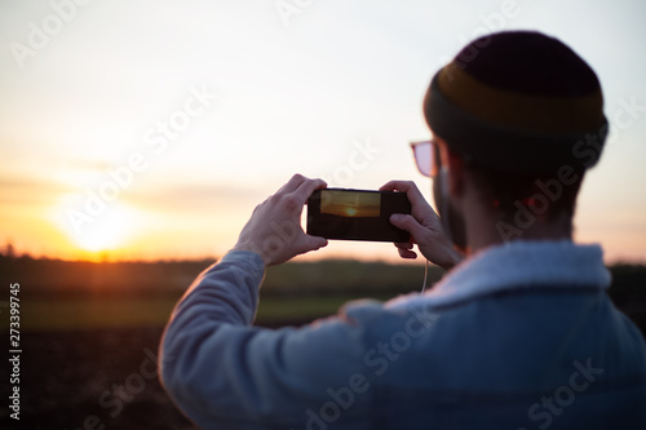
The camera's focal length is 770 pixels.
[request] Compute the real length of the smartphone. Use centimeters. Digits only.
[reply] 17.2
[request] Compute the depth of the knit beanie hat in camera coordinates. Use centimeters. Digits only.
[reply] 81.4
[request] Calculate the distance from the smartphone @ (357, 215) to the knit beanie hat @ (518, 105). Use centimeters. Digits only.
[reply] 52.1
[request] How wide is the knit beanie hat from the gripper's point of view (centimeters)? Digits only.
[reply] 19.2
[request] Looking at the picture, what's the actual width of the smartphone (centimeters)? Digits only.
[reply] 8.3
